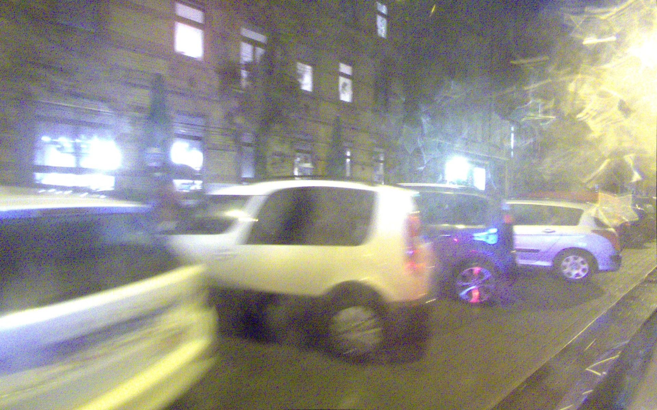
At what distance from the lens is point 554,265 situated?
6683 mm

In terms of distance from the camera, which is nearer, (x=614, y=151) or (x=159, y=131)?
(x=159, y=131)

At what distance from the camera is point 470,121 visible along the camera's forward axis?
2319 cm

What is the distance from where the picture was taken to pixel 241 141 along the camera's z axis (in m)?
12.4

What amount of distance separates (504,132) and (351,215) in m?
27.4

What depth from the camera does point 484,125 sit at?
967 inches

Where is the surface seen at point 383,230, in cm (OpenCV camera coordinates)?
(54, 25, 309)

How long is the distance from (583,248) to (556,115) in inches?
1372

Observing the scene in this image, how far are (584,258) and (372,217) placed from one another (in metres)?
5.50

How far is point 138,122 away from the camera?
10186mm

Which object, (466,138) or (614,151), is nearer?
(466,138)

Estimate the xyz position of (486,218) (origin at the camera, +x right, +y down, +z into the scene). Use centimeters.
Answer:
(230, 24, 484)

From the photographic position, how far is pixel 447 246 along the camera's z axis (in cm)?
483

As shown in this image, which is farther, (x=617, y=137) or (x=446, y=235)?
(x=617, y=137)

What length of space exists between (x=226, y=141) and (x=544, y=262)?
9946 millimetres

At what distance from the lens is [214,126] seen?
1067 cm

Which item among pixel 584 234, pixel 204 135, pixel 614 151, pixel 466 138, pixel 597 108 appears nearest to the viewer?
pixel 584 234

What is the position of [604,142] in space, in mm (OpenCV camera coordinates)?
(34674, -7018, 41975)

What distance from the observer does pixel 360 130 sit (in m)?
16.2

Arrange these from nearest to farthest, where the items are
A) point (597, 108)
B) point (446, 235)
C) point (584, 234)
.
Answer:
1. point (446, 235)
2. point (584, 234)
3. point (597, 108)

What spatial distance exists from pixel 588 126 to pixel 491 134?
26.1 metres

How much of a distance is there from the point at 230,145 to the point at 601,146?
50.5 metres

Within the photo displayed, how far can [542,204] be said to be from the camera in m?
6.71
